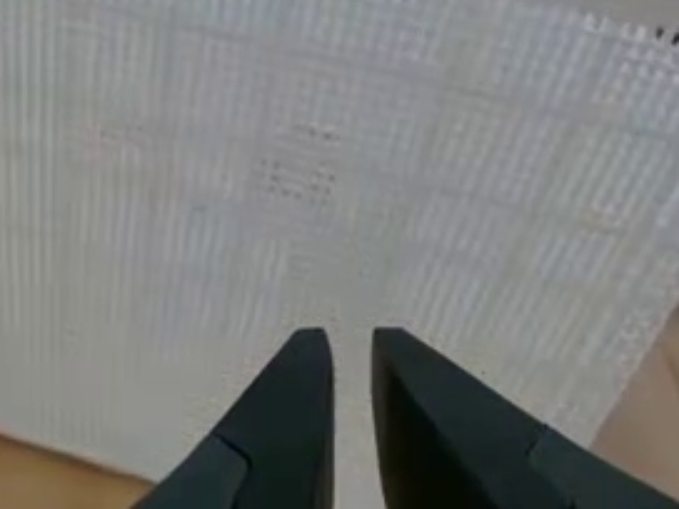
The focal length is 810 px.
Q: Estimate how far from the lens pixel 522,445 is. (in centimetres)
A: 7.3
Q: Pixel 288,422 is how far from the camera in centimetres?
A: 7.7
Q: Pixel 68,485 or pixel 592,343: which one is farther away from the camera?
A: pixel 68,485
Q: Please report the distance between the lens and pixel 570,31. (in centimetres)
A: 17.7
